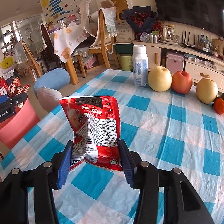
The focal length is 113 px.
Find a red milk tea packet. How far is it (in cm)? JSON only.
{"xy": [95, 126], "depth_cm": 11.9}
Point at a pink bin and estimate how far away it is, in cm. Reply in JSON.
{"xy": [14, 130], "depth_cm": 28.3}
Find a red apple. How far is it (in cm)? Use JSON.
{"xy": [181, 82], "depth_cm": 25.4}
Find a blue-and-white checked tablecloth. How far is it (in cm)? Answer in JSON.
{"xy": [171, 141], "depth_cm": 18.8}
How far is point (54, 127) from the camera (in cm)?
28.4
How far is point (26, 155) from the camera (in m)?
0.23
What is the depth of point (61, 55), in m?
1.15
